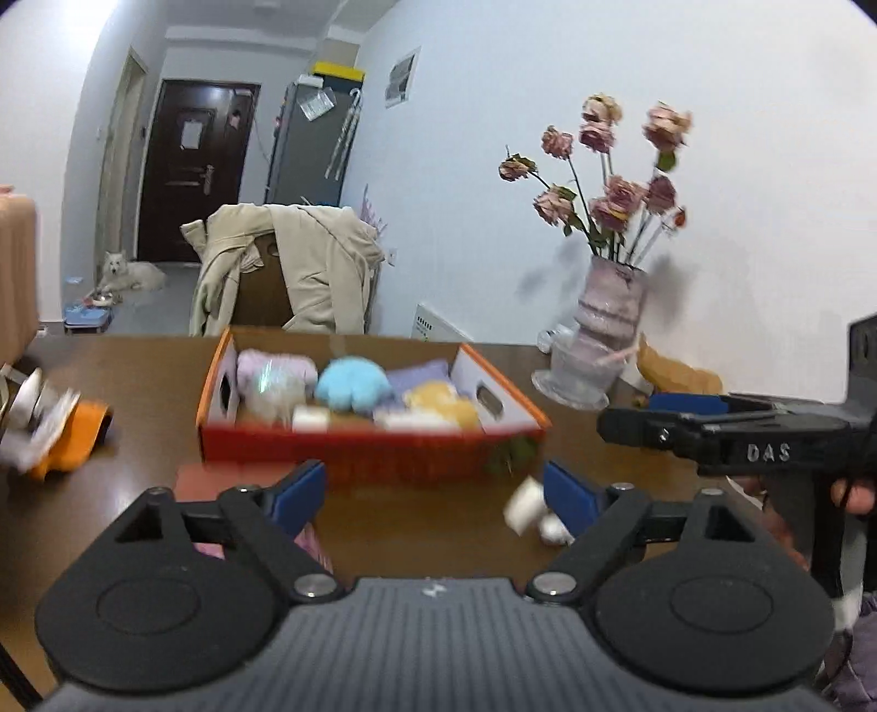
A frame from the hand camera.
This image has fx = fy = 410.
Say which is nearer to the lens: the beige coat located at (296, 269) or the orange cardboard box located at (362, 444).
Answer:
That's the orange cardboard box.
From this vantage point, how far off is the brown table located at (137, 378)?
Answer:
42.1cm from the camera.
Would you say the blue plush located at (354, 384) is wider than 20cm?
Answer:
Nope
